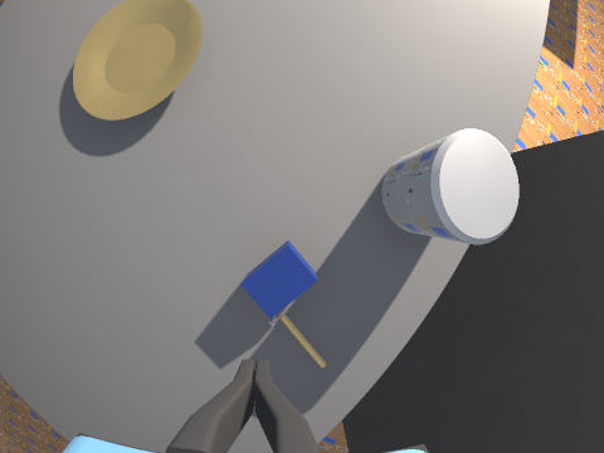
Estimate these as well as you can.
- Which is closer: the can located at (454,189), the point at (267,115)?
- The can located at (454,189).
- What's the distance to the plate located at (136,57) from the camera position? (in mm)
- 252mm.
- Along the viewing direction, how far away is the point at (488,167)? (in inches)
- 6.4in.
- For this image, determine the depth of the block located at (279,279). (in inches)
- 9.1in.
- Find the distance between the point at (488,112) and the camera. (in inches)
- 10.7in.
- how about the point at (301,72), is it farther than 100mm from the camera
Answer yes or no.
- Yes.
